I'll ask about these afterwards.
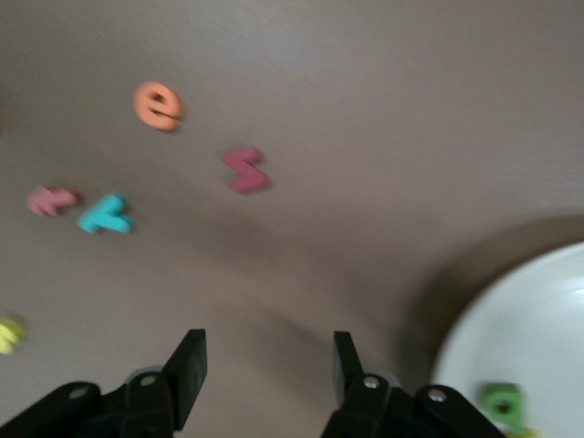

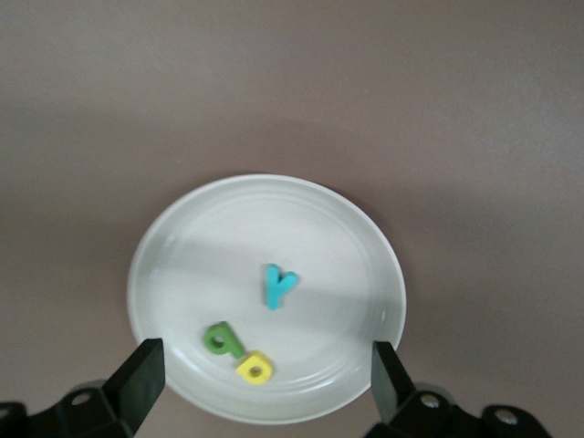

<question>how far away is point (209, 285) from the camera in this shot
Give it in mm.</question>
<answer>272 mm, roughly.</answer>
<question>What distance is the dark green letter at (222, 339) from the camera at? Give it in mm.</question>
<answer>The depth is 285 mm.</answer>
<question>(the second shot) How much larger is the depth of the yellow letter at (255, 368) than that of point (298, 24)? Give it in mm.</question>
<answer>That's about 61 mm.</answer>
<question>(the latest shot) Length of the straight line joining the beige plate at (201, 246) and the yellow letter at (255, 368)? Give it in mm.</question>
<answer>It's about 113 mm.</answer>
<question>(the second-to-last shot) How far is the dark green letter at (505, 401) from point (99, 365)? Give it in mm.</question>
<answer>It comes to 289 mm.</answer>
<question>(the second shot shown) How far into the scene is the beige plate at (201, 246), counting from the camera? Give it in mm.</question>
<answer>261 mm or so.</answer>
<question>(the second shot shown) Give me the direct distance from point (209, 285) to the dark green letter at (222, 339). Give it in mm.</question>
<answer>Just about 49 mm.</answer>
